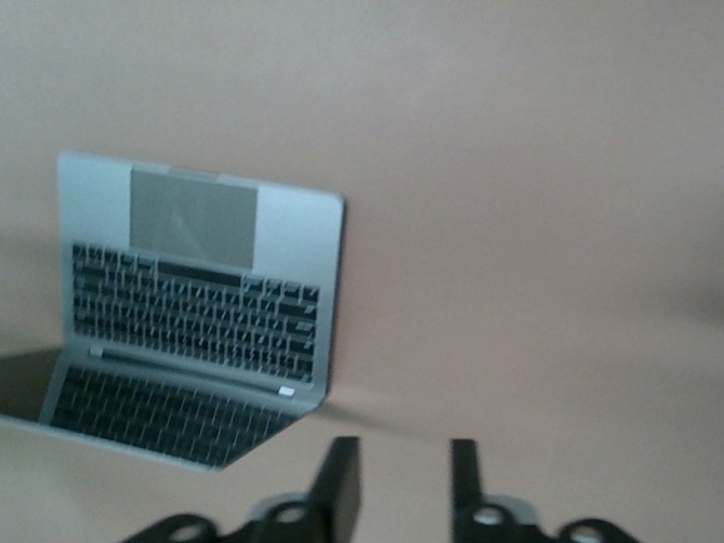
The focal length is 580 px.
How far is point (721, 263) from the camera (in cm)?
49.0
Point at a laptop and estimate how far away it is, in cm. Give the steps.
Position in the image: (196, 306)
Endpoints: (135, 450), (180, 172)
Size in pixels = √((180 - 135)² + (450 - 172)²) = 282 px
True size ≈ 25.7 cm
Depth = focal length × true size / size in pixels = 580 × 25.7 / 282 = 52.9 cm
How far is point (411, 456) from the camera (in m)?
0.58
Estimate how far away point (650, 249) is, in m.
0.50
